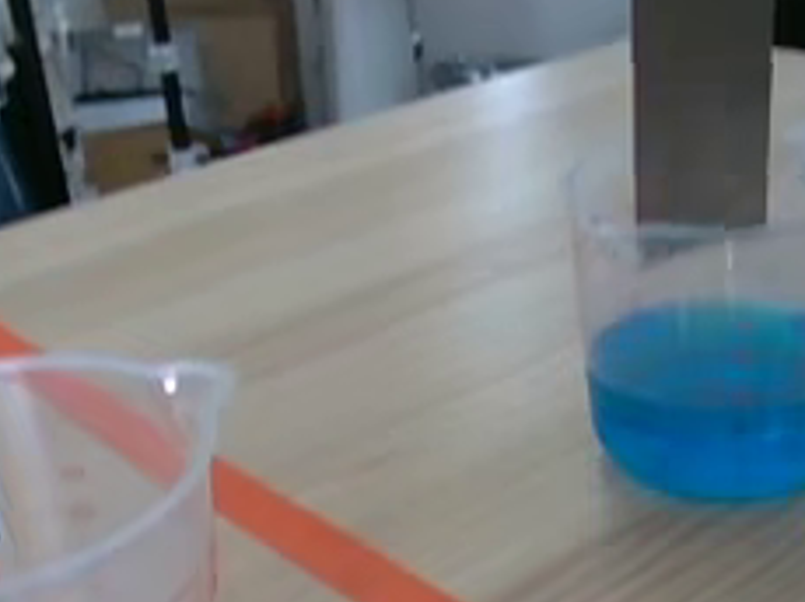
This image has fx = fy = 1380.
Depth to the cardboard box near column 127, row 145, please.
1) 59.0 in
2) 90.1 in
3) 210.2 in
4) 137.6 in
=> 2
